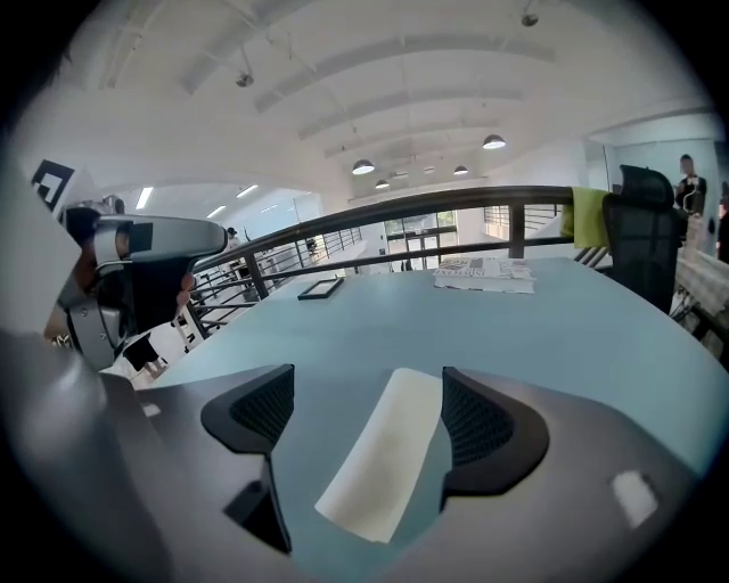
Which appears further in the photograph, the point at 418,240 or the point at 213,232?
the point at 418,240

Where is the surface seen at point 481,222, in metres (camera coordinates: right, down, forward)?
(4.074, -2.136, 5.155)

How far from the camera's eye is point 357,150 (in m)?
4.236

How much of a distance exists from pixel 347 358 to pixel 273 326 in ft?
0.839

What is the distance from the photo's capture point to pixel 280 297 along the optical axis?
0.602 meters

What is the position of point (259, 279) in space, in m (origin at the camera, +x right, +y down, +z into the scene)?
(-0.650, -0.024, 0.952)

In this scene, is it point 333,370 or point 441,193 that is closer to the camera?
point 333,370

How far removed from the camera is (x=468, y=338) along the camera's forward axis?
0.795 ft

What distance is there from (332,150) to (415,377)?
18.422 feet

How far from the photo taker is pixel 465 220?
527.3 centimetres

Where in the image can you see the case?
(387, 456)

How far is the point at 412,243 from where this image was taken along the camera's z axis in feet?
20.514

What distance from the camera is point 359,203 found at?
234.01 inches

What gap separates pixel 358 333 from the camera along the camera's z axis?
325mm

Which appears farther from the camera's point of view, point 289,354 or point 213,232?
point 289,354

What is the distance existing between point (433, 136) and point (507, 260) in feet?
18.477

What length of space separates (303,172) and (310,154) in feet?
2.341

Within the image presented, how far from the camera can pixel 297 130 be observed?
2981mm
